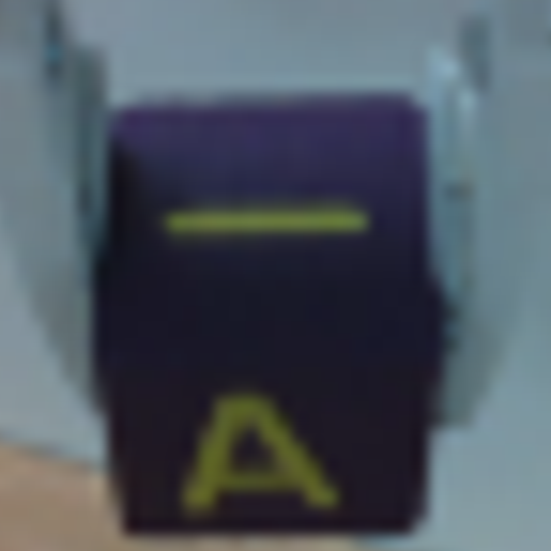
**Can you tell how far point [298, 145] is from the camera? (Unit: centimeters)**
19.0 centimeters

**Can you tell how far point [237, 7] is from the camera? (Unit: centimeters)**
30.6 centimeters

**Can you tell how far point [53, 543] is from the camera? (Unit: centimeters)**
37.9 centimeters

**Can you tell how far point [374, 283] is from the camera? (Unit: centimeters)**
18.0 centimeters

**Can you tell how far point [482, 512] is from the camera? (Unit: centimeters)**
35.7 centimeters

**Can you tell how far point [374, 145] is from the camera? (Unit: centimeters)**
19.0 centimeters

